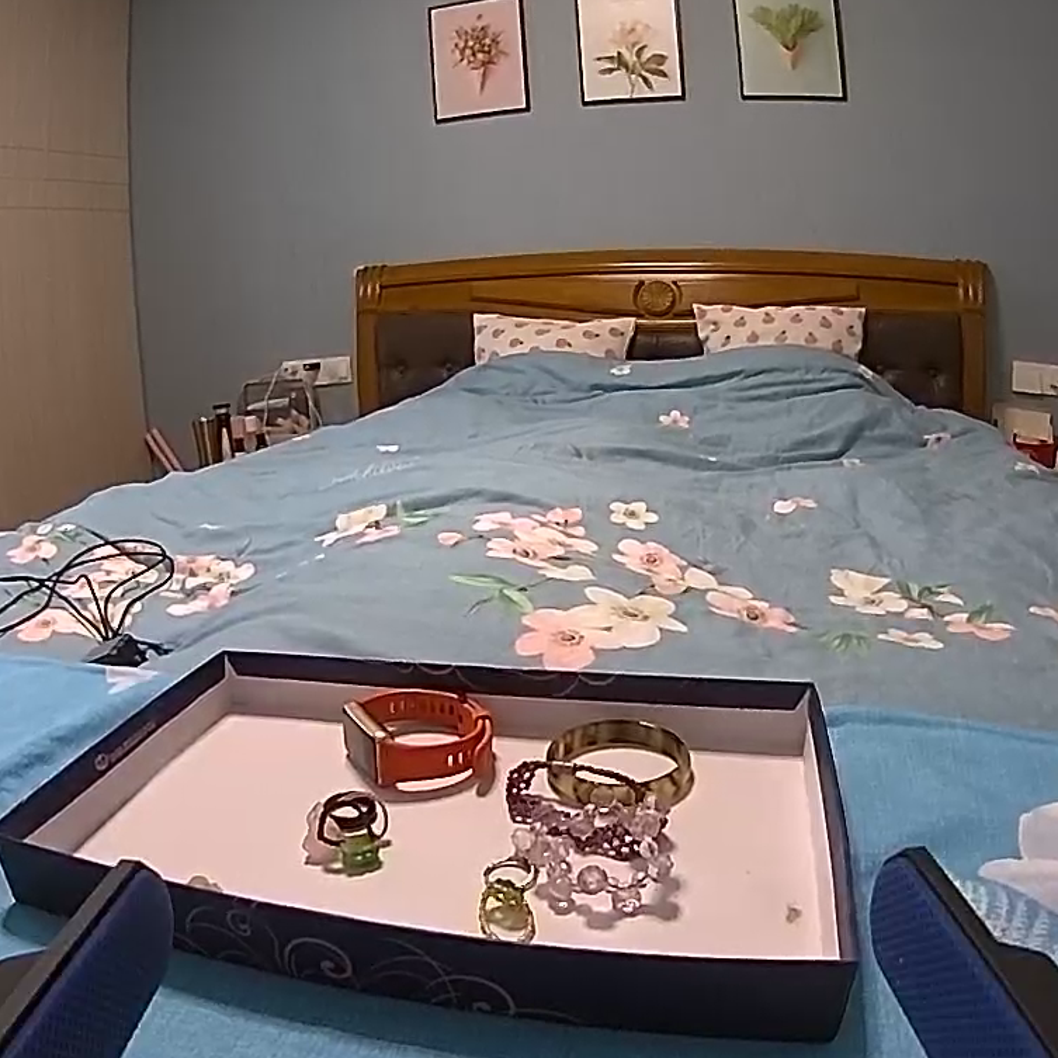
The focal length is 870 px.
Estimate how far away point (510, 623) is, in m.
0.664
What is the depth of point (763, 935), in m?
0.263
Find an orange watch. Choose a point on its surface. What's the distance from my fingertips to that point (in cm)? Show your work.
Where the fingertips would meet: at (523, 866), depth ≈ 12.9 cm
Orange watch: at (374, 722), depth ≈ 36.5 cm
Ahead = object depth − fingertip depth = 36.5 − 12.9 = 23.6 cm
Right of the fingertips ≈ -6.2 cm
Down from the fingertips ≈ 0.4 cm
Straight-line distance = √(ahead² + right² + down²) = √(23.6² + (-6.2)² + 0.4²) = 24.4 cm
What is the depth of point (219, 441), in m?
2.513
